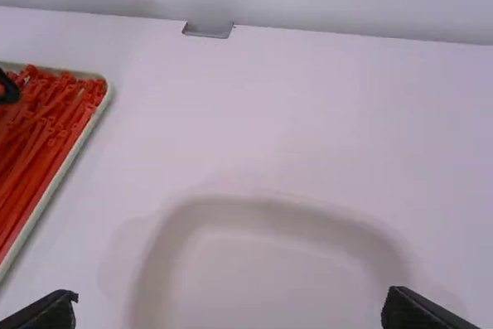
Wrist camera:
Measured along the approach axis, the fingertips are short of the white dish seen at column 269, row 266 by 135 millimetres.
The lateral move that lines the hand up with the white dish seen at column 269, row 266 is 31 millimetres right.
